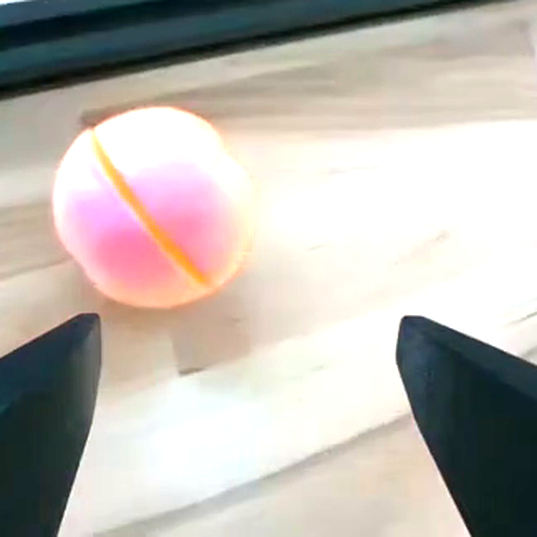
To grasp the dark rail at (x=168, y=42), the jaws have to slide left.
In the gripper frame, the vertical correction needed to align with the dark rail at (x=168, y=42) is 2.3 inches up.
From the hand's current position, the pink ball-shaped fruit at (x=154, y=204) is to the left.
